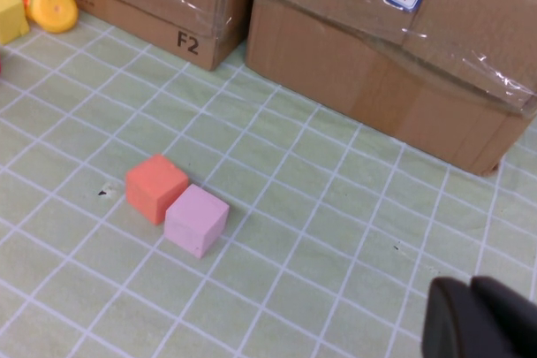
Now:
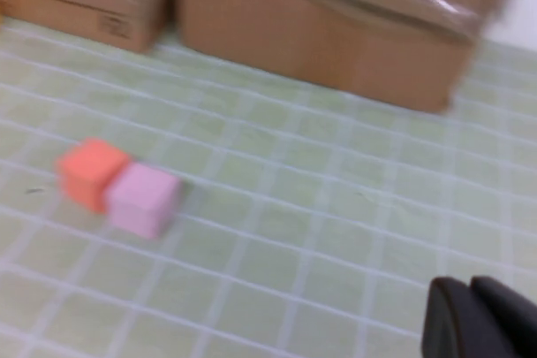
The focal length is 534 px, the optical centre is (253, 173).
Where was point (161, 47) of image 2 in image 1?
[226, 66]
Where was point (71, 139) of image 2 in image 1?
[136, 147]
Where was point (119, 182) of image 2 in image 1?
[178, 202]
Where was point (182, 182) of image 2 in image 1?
[231, 208]
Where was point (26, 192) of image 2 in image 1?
[90, 193]
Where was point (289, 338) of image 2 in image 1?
out of view
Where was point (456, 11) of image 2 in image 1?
[518, 89]
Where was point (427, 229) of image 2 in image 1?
hidden
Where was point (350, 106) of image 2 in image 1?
[397, 154]
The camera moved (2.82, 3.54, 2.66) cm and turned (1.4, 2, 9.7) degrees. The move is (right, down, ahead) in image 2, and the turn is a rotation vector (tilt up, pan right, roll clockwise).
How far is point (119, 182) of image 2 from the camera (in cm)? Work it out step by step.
Match in image 1: (178, 202)
Lens distortion: small
Corrected for the turn = (178, 202) rotated by (-1.4, -2, -9.7) degrees = (166, 229)
Parallax in x = 166 - 119 = 47 px
Pixels from centre = 166 - 253 = -87 px
Depth = (focal length × move right - pixels from centre × move ahead) / parallax = (534 × 2.82 - (-87) × 2.66) / 47 = (1505.88 - (-231.42)) / 47 = 1737.3 / 47 = 37.0 cm
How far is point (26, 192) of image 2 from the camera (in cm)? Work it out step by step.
Match in image 1: (90, 193)
Lens distortion: small
Corrected for the turn = (90, 193) rotated by (-1.4, -2, -9.7) degrees = (76, 235)
Parallax in x = 76 - 26 = 50 px
Pixels from centre = 76 - 253 = -177 px
Depth = (focal length × move right - pixels from centre × move ahead) / parallax = (534 × 2.82 - (-177) × 2.66) / 50 = (1505.88 - (-470.82)) / 50 = 1976.7 / 50 = 39.5 cm
